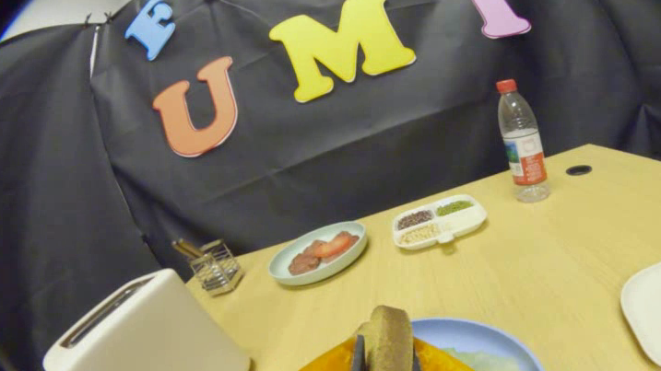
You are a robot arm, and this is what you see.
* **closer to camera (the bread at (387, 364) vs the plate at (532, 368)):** The bread
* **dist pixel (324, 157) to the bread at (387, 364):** 73 cm
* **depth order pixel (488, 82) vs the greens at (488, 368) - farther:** Pixel (488, 82)
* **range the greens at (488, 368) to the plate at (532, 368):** 3 cm
